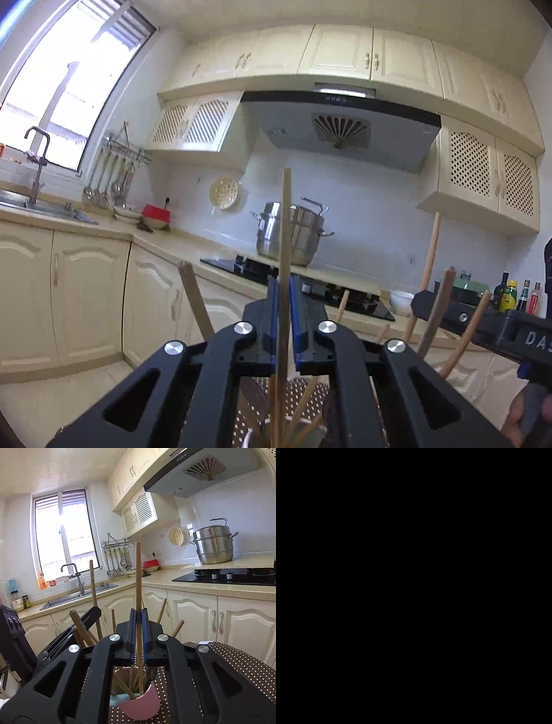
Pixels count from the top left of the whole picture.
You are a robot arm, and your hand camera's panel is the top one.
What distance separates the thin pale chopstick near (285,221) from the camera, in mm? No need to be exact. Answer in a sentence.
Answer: That's 142 mm.
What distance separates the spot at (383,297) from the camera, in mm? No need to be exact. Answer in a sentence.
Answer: That's 949 mm.
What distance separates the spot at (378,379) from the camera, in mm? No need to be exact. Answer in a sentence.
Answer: That's 52 mm.
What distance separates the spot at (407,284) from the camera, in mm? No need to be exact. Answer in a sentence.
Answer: That's 1008 mm.
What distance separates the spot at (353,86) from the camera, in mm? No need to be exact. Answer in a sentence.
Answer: That's 879 mm.
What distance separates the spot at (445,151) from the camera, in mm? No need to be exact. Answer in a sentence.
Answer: That's 739 mm.
